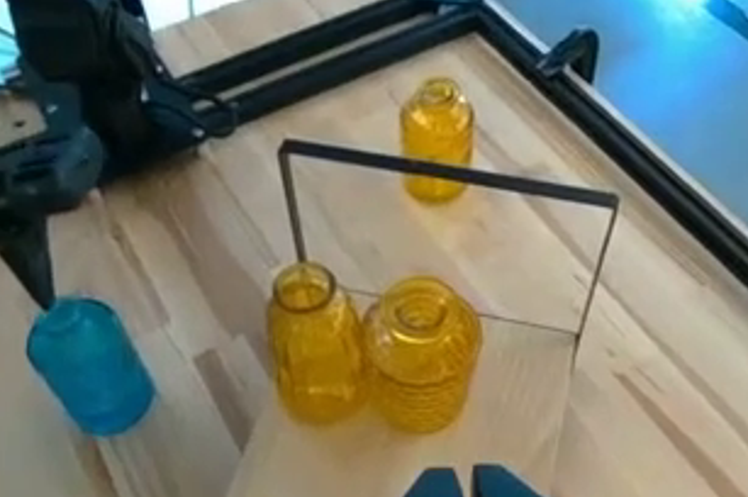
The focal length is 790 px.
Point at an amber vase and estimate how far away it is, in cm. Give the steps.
Pixel: (420, 322)
Opposite edges: (366, 355), (478, 355)
Size in pixels = 478 - 366 = 112 px
Real size ~ 6.5 cm
Distance = focal length * real size / size in pixels = 790 * 6.5 / 112 = 45.8 cm
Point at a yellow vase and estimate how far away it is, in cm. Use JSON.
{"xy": [437, 110], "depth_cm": 63.5}
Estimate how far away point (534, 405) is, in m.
0.529
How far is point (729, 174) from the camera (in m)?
1.867
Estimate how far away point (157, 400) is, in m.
0.595
